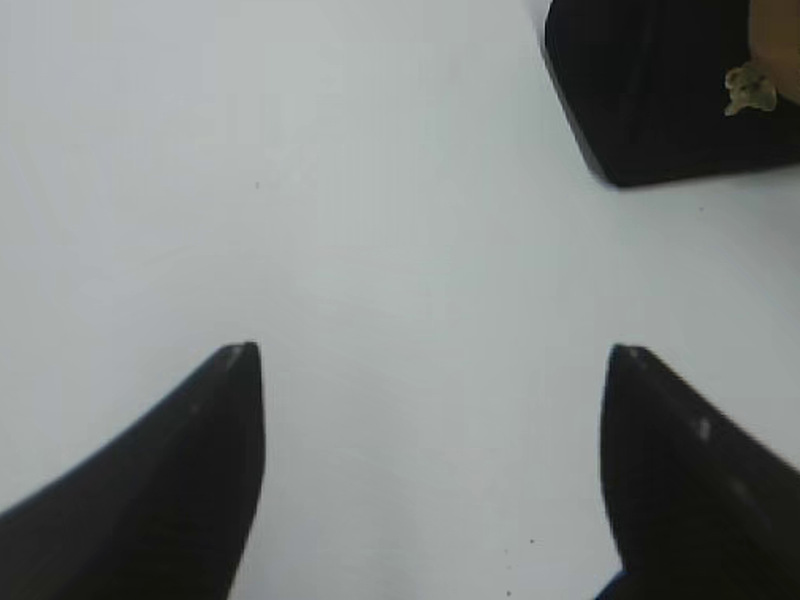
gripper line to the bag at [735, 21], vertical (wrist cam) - 1.0 centimeters up
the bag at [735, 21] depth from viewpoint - 43.1 centimeters
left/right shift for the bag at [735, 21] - 17.0 centimeters right
